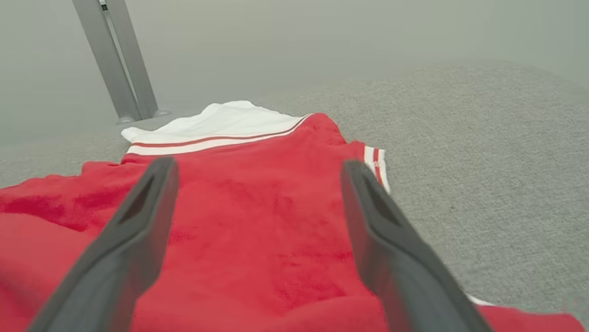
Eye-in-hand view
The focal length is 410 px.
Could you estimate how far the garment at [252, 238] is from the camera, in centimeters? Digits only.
25.2
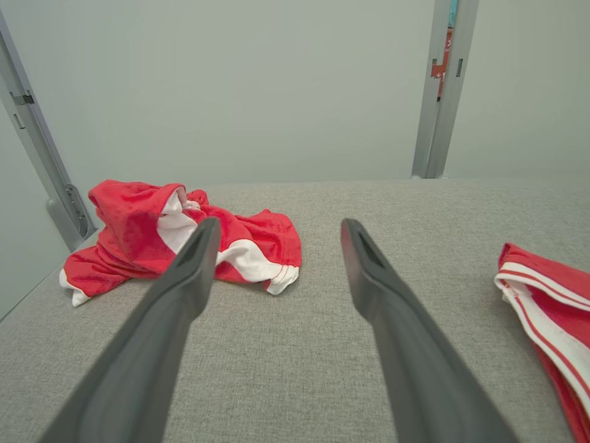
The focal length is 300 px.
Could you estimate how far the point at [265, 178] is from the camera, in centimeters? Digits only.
78.7
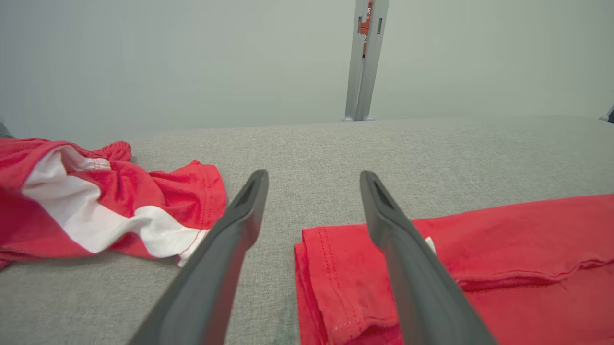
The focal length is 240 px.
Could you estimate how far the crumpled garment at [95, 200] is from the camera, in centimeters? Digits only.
19.6
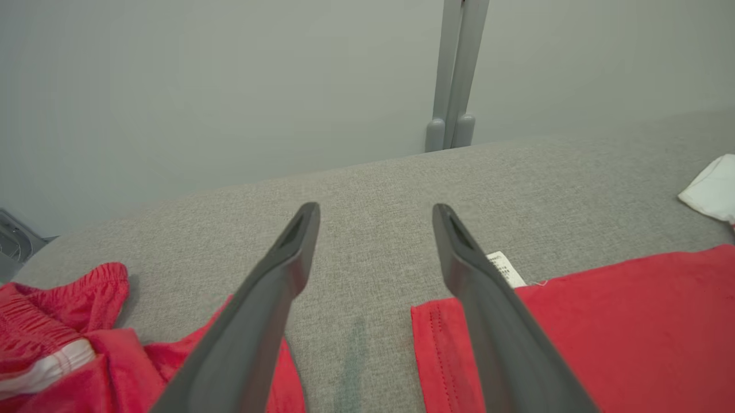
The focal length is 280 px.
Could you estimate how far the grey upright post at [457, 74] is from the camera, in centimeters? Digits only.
53.3
